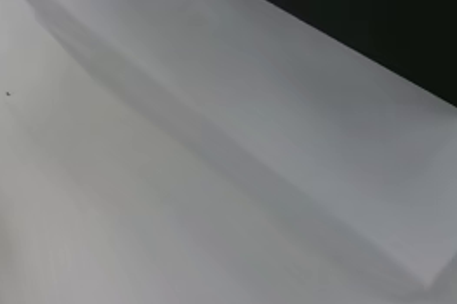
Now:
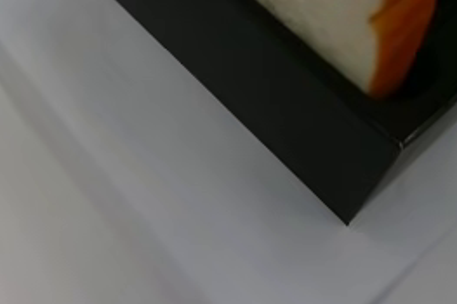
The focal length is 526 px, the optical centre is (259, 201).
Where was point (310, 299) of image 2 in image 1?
[446, 198]
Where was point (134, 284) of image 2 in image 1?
[256, 225]
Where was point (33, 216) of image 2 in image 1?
[149, 181]
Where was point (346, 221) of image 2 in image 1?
out of view
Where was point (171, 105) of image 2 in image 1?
[259, 36]
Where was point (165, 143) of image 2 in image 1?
[263, 75]
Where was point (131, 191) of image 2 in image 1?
[241, 131]
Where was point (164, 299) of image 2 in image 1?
[287, 234]
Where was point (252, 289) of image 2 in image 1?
[383, 199]
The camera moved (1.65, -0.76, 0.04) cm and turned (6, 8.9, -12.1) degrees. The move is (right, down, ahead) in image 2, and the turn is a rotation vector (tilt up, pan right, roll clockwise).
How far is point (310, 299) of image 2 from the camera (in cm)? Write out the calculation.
Same point in image 1: (446, 198)
Lens distortion: small
With the camera's turn undone = (446, 198) rotated by (-6, -8.9, 12.1) degrees = (351, 282)
Shift in x = 351 - 310 = 41 px
Pixels from centre = 351 - 259 = 92 px
Depth = (focal length * move right - pixels from centre * move ahead) / shift = (526 * 1.65 - 92 * 0.04) / 41 = (867.9 - 3.68) / 41 = 864.22 / 41 = 21.1 cm
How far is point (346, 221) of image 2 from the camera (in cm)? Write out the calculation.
Same point in image 1: out of view, so can't triangulate
Estimated depth ~ 22.9 cm
